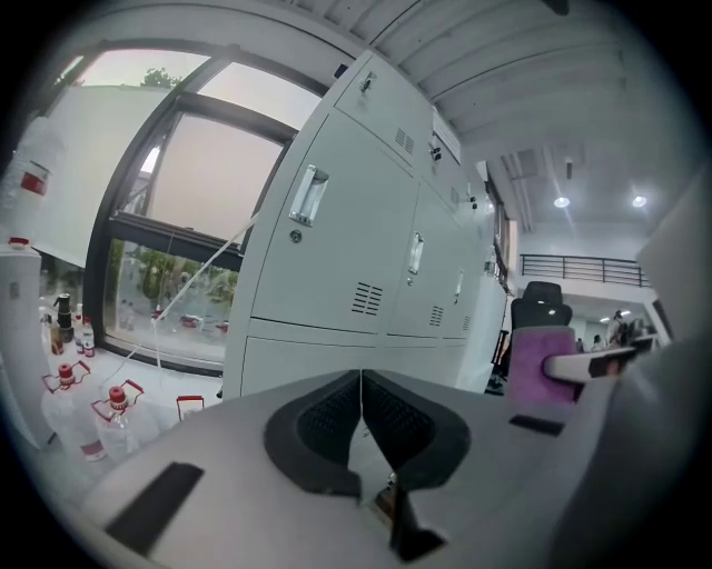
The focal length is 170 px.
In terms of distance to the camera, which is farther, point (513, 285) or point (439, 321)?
point (513, 285)

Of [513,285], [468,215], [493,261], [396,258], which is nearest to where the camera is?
[396,258]

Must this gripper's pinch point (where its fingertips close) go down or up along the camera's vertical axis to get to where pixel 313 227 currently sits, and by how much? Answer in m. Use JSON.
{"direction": "up", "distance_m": 0.154}

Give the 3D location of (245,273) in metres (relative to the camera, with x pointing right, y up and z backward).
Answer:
(-0.168, 0.018, -0.221)

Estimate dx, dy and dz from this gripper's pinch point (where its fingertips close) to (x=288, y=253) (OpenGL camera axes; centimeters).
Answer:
(-12.0, 10.5, -14.5)

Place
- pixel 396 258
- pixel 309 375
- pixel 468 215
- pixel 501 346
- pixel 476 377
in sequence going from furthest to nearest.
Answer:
pixel 501 346 > pixel 476 377 > pixel 468 215 > pixel 396 258 > pixel 309 375

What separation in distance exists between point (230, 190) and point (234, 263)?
0.451 meters

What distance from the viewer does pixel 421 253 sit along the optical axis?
438mm

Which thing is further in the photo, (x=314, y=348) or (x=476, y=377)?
(x=476, y=377)

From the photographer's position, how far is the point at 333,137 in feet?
0.884

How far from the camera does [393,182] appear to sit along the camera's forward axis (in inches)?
14.32

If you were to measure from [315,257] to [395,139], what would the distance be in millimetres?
390

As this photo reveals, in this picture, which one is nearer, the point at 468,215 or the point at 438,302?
the point at 438,302

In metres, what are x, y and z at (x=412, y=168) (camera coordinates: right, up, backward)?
(0.147, 0.327, -0.398)

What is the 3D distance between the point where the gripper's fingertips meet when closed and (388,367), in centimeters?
34.2

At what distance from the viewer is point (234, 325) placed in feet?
0.709

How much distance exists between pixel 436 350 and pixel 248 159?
55.00 inches

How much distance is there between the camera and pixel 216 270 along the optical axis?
751mm

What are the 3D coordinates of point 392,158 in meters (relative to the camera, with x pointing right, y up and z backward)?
(0.083, 0.320, -0.356)

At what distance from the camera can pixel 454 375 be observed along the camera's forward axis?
2.244 ft

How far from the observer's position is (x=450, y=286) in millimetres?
547

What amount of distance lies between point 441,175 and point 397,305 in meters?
0.476

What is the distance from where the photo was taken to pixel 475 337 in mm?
729

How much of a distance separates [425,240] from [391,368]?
0.362m

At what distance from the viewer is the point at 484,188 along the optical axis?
766 millimetres

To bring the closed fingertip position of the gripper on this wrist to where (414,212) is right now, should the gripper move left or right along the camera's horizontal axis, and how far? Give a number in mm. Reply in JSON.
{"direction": "right", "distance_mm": 139}

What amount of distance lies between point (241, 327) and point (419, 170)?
0.570 m
